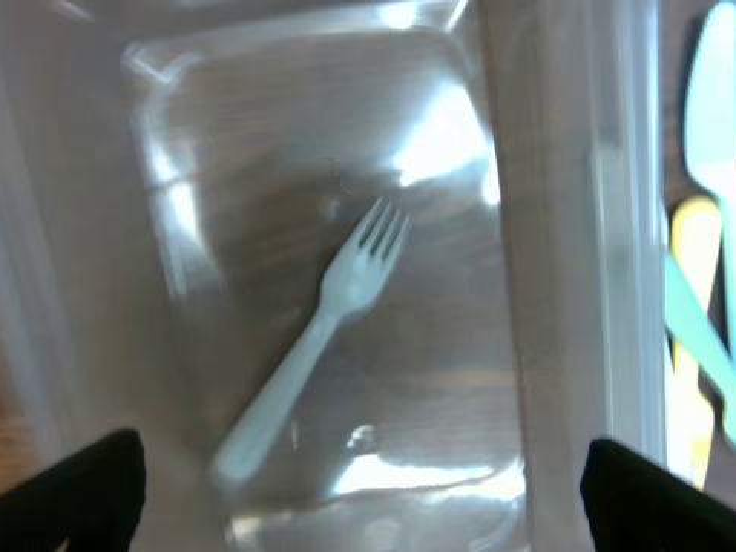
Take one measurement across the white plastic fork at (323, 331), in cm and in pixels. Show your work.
True size ≈ 17.0 cm
Edge pixels: (228, 487), (397, 211)
Size in pixels = √((397 - 228)² + (487 - 211)²) = 324 px
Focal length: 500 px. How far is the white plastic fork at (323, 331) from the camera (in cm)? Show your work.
Distance from the camera = focal length × true size / size in pixels = 500 × 17.0 / 324 = 26.2 cm
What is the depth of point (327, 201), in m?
0.234
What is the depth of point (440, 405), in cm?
25.5
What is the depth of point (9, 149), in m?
0.230
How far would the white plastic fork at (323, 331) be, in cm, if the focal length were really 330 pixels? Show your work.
Distance from the camera = focal length × true size / size in pixels = 330 × 17.0 / 324 = 17.3 cm
